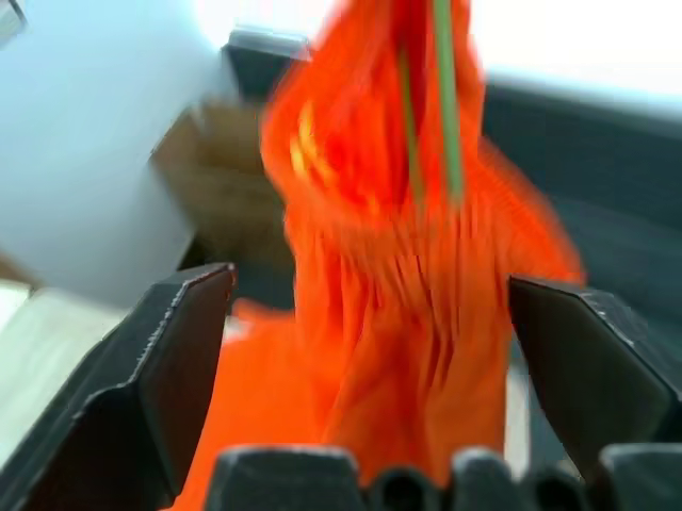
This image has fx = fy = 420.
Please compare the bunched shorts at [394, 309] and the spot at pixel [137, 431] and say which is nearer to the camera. the spot at pixel [137, 431]
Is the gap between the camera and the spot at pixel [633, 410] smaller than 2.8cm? nope
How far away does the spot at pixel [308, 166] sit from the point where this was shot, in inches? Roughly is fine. approximately 5in
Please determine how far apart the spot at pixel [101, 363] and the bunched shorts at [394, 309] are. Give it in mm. approximately 63mm
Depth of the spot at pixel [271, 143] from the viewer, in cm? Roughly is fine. approximately 13cm
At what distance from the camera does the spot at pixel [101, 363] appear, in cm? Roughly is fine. approximately 6cm
